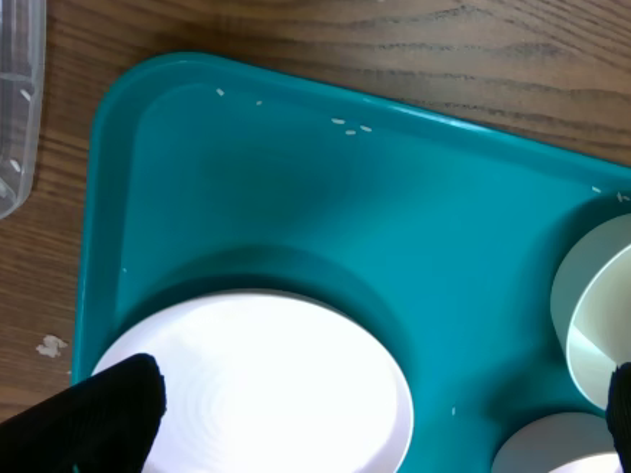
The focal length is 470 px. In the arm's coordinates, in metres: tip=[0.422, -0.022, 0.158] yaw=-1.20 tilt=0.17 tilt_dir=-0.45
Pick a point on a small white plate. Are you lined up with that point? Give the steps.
Small white plate: at (288, 394)
Going straight down, the gripper lands at: (348, 176)
Gap right in the picture: about -0.039 m
Gap up in the picture: about -0.137 m
Picture right, in the arm's axes = (cos(yaw), sin(yaw)) = (cos(-1.20), sin(-1.20)) = (0.362, -0.932)
Picture up, in the arm's axes = (-sin(yaw), cos(yaw)) = (0.932, 0.362)
Move = gap right * picture right + gap up * picture up = -0.039 * (0.362, -0.932) + (-0.137) * (0.932, 0.362) = (-0.142, -0.013) m
New position = tip + move = (0.422, -0.022) + (-0.142, -0.013) = (0.280, -0.035) m
Length of the move = sqrt((-0.142)^2 + (-0.013)^2) = 0.143 m
Lined up (within 0.02 m)? 0.143 >= 0.02, so no
